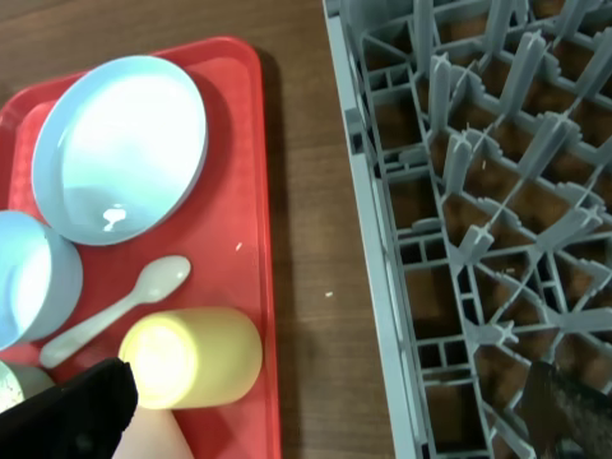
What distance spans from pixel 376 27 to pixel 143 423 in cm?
35.0

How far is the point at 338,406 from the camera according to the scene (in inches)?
11.74

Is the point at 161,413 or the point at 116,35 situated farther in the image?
the point at 116,35

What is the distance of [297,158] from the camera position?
1.161 ft

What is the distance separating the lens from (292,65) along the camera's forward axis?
0.38 meters

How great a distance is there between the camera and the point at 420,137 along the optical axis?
0.32 metres

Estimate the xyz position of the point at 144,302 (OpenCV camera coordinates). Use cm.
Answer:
(-13.5, 6.2, 35.5)

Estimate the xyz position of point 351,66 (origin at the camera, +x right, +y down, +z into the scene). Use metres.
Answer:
(0.028, -0.101, 0.255)

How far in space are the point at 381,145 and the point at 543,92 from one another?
0.12 m

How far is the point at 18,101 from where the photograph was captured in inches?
17.60

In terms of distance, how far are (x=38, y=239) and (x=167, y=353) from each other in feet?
0.73

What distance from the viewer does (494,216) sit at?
0.931ft

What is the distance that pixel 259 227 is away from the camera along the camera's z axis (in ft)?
1.13

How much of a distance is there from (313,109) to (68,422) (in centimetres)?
32.3

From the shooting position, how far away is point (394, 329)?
20.6 cm

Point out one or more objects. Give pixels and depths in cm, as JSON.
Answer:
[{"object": "pale blue plate", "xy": [119, 128], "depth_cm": 40.9}]

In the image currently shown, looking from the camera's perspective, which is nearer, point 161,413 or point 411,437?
point 411,437

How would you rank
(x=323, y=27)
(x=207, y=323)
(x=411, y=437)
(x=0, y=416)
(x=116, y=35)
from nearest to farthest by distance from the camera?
(x=0, y=416) < (x=411, y=437) < (x=207, y=323) < (x=323, y=27) < (x=116, y=35)
